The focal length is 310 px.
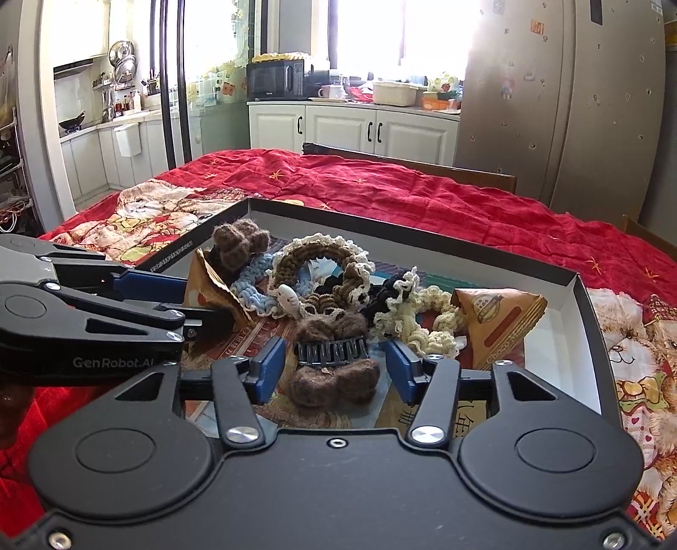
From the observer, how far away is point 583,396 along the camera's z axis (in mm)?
139

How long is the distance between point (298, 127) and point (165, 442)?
1989mm

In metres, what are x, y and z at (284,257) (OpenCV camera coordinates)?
(-0.037, -0.006, 0.225)

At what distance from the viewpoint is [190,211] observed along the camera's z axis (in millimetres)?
382

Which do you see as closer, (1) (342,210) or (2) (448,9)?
(1) (342,210)

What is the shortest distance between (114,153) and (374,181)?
331.1 cm

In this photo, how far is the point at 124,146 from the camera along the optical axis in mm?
2250

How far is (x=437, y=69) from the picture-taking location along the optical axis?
1.635 metres

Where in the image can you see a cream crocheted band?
[427, 315]

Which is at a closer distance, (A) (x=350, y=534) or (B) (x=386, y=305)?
(A) (x=350, y=534)

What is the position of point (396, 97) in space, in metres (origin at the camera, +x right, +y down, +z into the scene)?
(0.339, -0.948, 1.581)

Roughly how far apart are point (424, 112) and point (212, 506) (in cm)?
172.9

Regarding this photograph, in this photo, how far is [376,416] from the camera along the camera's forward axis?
5.92 inches

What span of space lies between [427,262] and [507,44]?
1.179 meters

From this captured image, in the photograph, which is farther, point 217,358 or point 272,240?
point 272,240

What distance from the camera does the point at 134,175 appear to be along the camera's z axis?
8.289ft

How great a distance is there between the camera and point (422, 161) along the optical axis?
62.79 inches

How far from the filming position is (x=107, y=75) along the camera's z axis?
2.443 m
